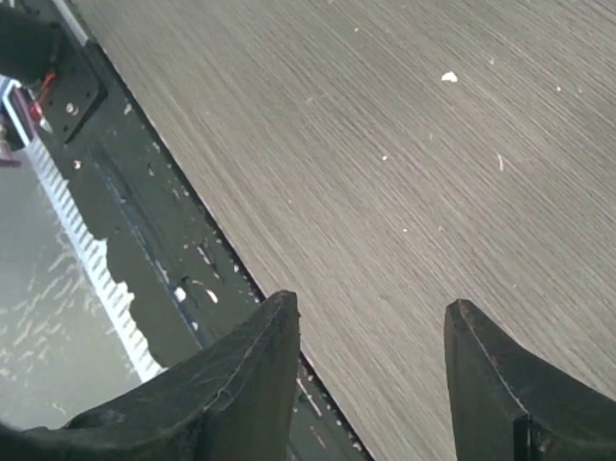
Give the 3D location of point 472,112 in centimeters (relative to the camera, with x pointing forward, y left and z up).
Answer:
(35.0, -9.7, 7.0)

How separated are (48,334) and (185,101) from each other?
9.62 inches

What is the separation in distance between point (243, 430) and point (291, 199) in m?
0.337

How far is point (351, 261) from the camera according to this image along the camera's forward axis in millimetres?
387

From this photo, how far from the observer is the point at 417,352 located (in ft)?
1.151

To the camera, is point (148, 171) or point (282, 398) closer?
point (282, 398)

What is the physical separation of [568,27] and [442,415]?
0.229 meters

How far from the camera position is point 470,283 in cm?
33.6

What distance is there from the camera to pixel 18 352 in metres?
0.590

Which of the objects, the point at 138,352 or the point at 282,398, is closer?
the point at 282,398

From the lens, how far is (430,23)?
0.376 meters

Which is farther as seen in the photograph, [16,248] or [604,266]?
[16,248]

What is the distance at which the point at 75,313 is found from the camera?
548mm

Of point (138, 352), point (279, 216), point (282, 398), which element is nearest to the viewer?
point (282, 398)

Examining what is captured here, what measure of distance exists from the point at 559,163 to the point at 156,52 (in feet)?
1.189

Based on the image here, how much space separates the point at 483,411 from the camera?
0.088 m

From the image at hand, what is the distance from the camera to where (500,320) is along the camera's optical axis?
323 mm

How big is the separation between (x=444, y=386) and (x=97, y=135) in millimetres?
389

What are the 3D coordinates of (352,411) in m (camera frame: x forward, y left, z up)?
(0.372, -0.028, -0.112)

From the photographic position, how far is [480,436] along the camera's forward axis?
0.091 meters

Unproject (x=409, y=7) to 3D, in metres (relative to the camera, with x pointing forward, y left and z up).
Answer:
(0.387, -0.066, 0.144)

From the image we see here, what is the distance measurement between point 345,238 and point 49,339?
1.040 ft

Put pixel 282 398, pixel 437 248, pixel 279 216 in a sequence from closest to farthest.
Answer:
1. pixel 282 398
2. pixel 437 248
3. pixel 279 216
